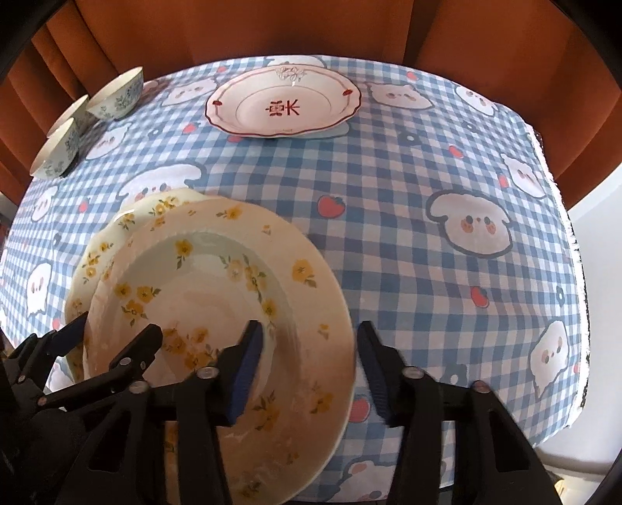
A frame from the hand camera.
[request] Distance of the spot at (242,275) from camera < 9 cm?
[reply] No.
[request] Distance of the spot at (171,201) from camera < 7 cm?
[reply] No.
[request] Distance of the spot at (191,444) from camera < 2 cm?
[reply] No.
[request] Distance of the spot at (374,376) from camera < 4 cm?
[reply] No.
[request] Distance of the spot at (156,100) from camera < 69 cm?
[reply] Yes.
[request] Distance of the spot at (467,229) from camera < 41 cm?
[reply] Yes.
